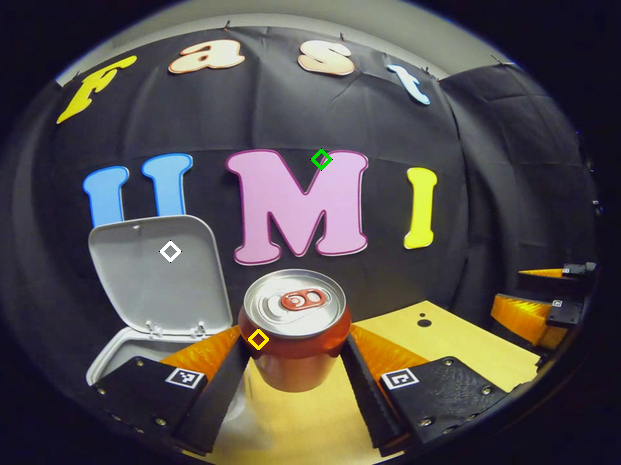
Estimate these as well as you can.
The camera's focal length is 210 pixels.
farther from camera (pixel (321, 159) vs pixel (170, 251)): pixel (321, 159)
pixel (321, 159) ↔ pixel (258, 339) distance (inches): 18.9
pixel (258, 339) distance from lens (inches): 3.7
